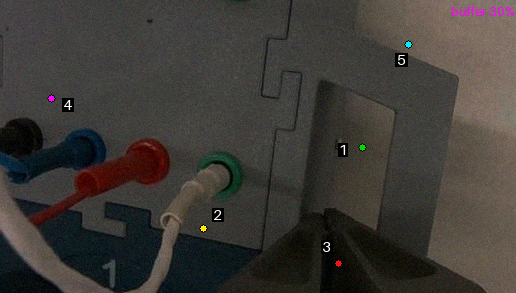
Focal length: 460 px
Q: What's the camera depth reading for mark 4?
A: Roughly 15.0 cm.
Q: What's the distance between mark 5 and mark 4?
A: Roughly 14.3 cm.
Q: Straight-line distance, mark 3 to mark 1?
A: Roughly 10.0 cm.
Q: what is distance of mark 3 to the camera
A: Roughly 11.7 cm.
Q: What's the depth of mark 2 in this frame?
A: Roughly 14.1 cm.
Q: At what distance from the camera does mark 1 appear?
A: Roughly 20.9 cm.
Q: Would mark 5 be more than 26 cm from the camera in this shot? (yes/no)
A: No.
